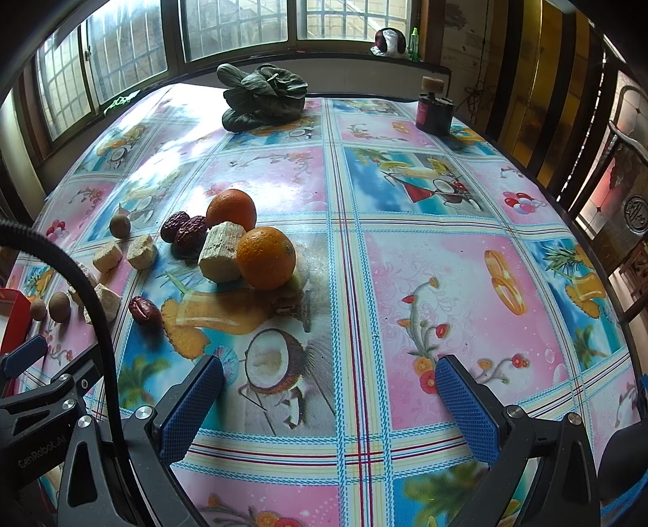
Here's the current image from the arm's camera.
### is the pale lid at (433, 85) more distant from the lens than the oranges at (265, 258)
Yes

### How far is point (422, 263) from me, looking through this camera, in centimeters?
About 15.0 centimeters

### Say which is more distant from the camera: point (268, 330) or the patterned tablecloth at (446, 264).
The patterned tablecloth at (446, 264)

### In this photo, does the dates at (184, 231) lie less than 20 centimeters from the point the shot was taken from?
Yes

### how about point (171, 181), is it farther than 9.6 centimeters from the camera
Yes

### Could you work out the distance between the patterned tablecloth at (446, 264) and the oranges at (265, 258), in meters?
About 0.112 meters

